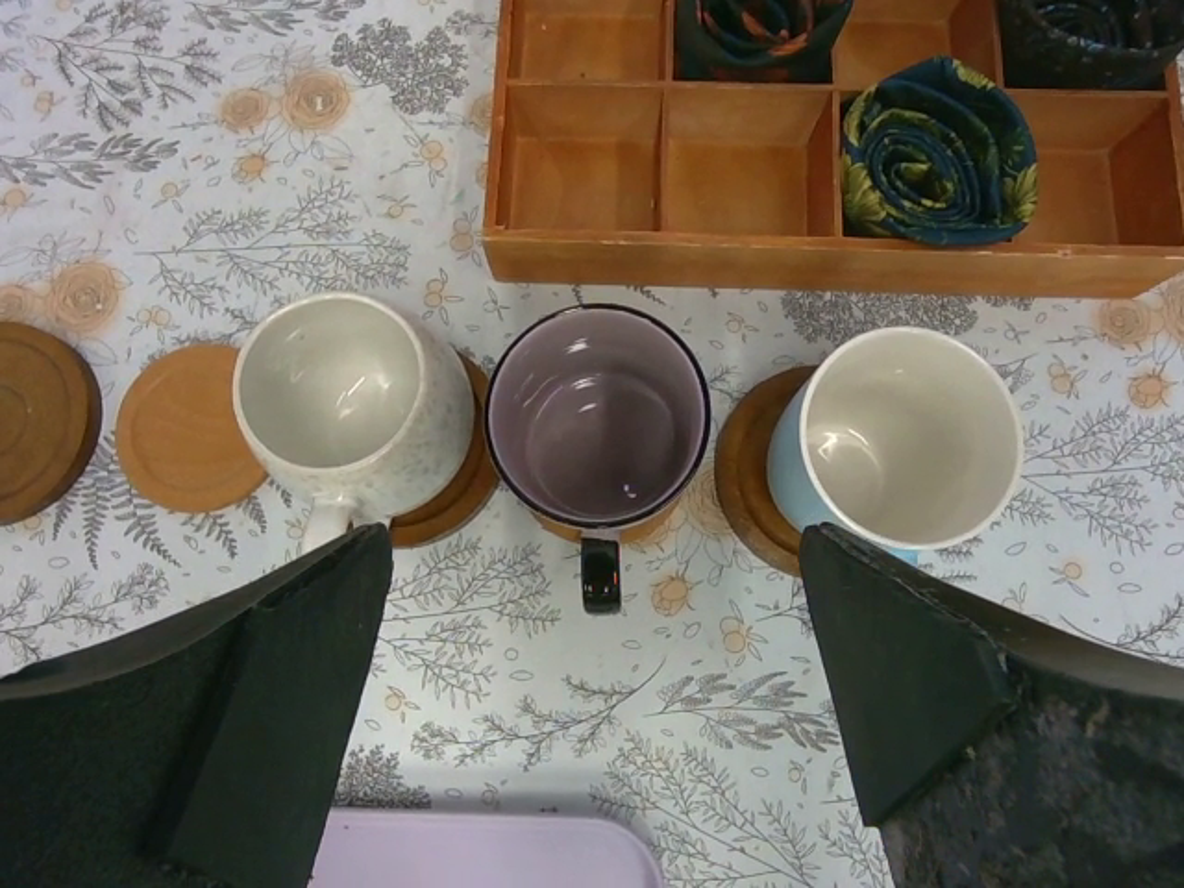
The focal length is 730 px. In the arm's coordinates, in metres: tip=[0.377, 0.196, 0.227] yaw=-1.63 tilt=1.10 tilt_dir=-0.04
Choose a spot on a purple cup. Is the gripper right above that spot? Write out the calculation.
Purple cup: at (598, 407)
Spot straight below the gripper: (609, 578)
Offset right in the picture: about -0.006 m
Offset up in the picture: about 0.088 m
Picture right, in the arm's axes = (cos(yaw), sin(yaw)) = (cos(-1.63), sin(-1.63)) = (-0.059, -0.998)
Picture up, in the arm's axes = (-sin(yaw), cos(yaw)) = (0.998, -0.059)
Move = offset right * picture right + offset up * picture up = -0.006 * (-0.059, -0.998) + 0.088 * (0.998, -0.059) = (0.088, 0.001) m
Target = tip + move = (0.377, 0.196) + (0.088, 0.001) = (0.465, 0.197) m
Length of the move = sqrt(0.088^2 + 0.001^2) = 0.088 m
Lined up (within 0.02 m)? 0.088 >= 0.02, so no
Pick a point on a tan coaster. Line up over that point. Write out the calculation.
Tan coaster: at (763, 528)
Spot straight below the gripper: (609, 578)
Offset right in the picture: about 0.075 m
Offset up in the picture: about 0.027 m
Picture right, in the arm's axes = (cos(yaw), sin(yaw)) = (cos(-1.63), sin(-1.63)) = (-0.059, -0.998)
Picture up, in the arm's axes = (-sin(yaw), cos(yaw)) = (0.998, -0.059)
Move = offset right * picture right + offset up * picture up = 0.075 * (-0.059, -0.998) + 0.027 * (0.998, -0.059) = (0.023, -0.076) m
Target = tip + move = (0.377, 0.196) + (0.023, -0.076) = (0.400, 0.120) m
Length of the move = sqrt(0.023^2 + (-0.076)^2) = 0.079 m
Lined up to begin with (within 0.02 m)? 0.079 >= 0.02, so no
